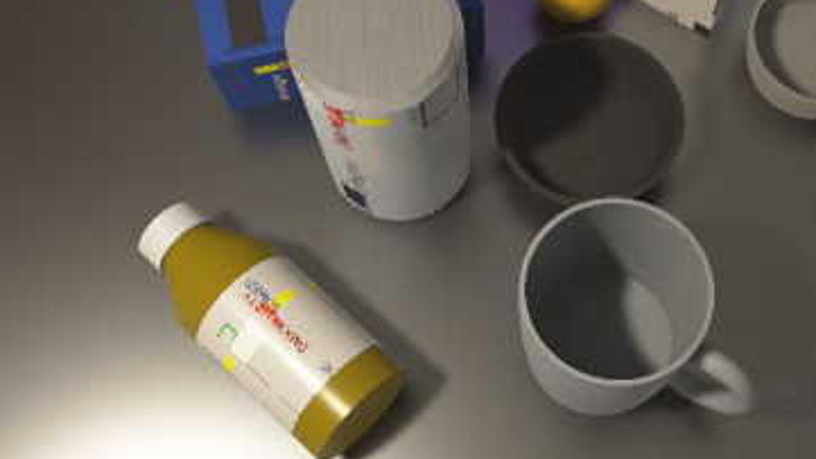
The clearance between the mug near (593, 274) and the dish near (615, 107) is 1.9 centimeters.
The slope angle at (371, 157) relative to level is 90°.
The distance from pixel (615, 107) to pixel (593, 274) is 8.3 centimeters.
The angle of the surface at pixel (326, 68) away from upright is 89°.
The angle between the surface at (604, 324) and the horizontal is 0°.
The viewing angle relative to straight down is 20°.
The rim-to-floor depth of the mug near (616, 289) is 7.7 centimeters.
